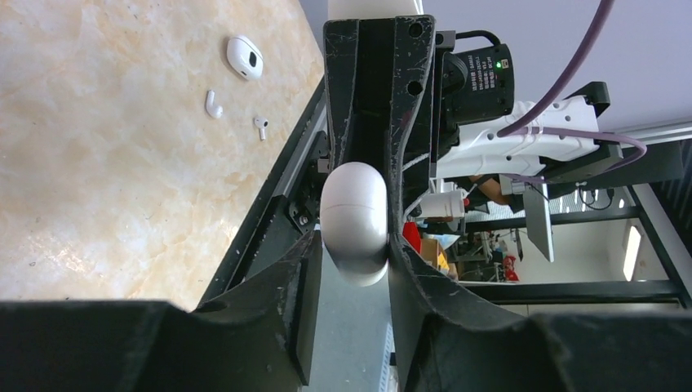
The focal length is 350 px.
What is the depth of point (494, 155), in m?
0.45
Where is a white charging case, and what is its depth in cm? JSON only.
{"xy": [243, 55], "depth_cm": 42.3}
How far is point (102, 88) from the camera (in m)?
0.28
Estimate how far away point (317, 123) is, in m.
0.63
